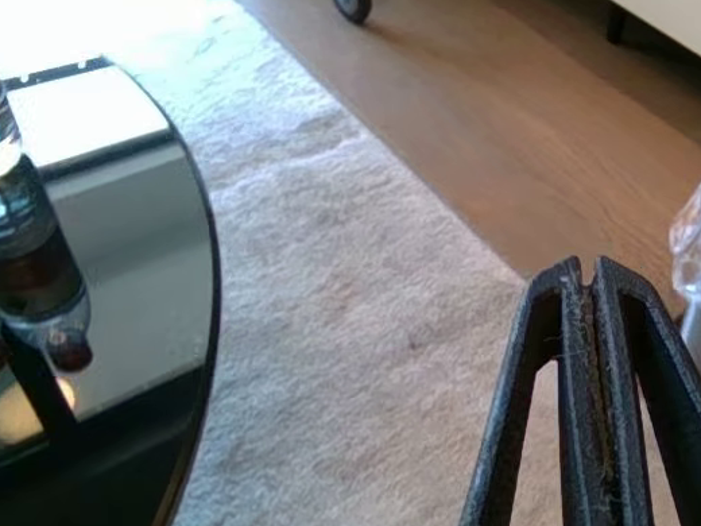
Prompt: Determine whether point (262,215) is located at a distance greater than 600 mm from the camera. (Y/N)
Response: Y

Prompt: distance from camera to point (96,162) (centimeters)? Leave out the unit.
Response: 63.3

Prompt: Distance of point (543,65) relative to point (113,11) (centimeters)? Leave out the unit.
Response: 77.9

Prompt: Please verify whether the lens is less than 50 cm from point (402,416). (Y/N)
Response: N

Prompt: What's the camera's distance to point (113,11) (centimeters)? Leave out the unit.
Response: 172.3

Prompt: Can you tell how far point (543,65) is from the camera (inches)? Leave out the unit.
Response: 59.8

